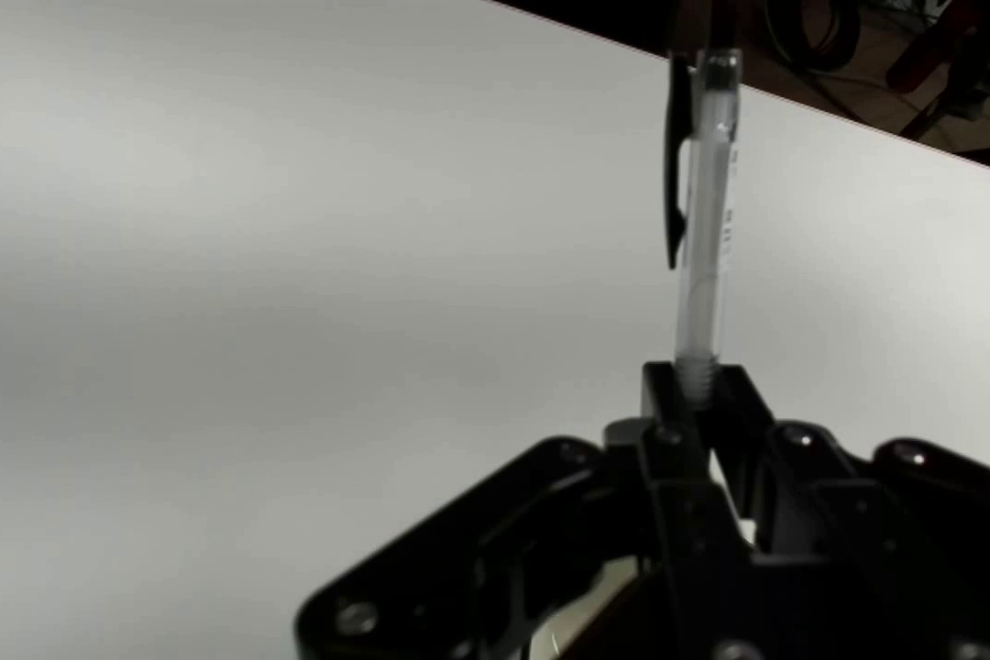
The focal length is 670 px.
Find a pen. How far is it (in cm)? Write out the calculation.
Position in the image: (718, 60)
Edge pixels: (685, 226), (731, 229)
Span in the image = sqrt((731 - 685)^2 + (229 - 226)^2) = 46 px
Real span ≈ 1.0 cm
Distance from the camera = focal length * real span / span in the image = 670 * 1.0 / 46 = 14.6 cm
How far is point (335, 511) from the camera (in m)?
0.30
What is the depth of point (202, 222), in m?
0.33
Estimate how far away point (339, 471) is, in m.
0.31
